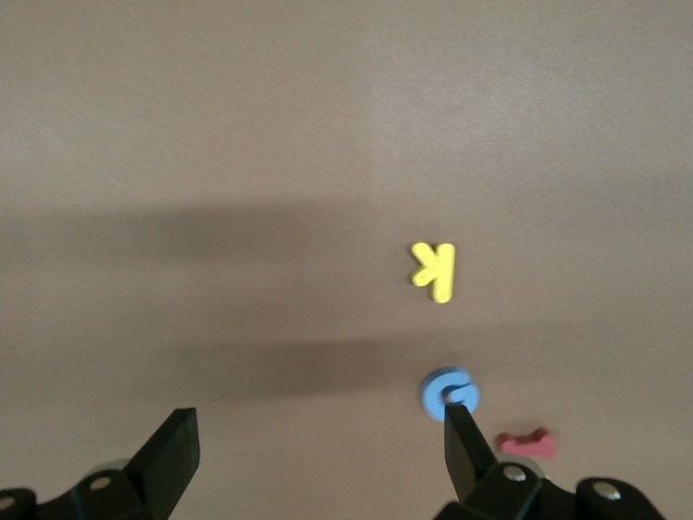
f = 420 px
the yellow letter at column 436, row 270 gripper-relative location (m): right: 0.059 / up: 0.048 / forward: 0.068
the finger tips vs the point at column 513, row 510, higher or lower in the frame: higher
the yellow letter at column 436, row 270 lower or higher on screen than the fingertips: higher
